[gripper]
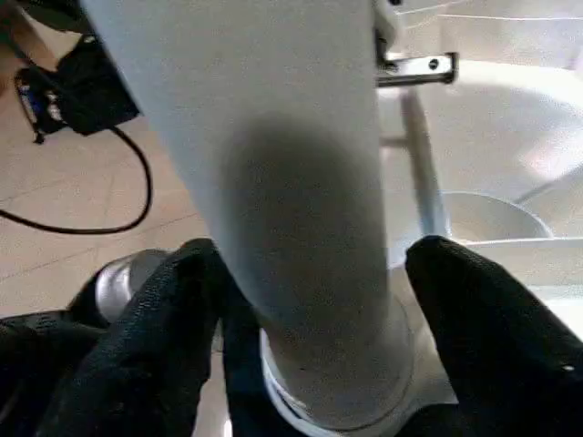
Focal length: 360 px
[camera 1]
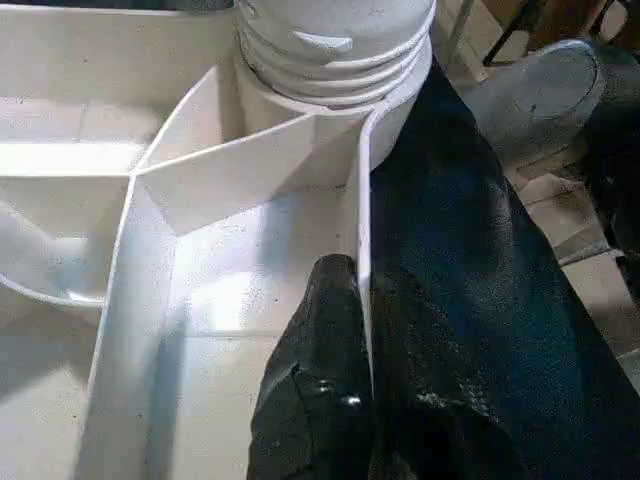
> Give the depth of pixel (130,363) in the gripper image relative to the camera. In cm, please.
~6.1 centimeters
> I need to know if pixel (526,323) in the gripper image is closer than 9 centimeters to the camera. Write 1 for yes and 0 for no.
1
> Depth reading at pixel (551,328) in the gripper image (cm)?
~6.2 centimeters
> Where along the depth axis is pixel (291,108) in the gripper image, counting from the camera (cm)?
~5.9 centimeters
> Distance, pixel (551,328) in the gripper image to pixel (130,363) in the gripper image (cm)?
~7.3 centimeters
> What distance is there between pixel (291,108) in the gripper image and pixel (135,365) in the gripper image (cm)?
~5.1 centimeters
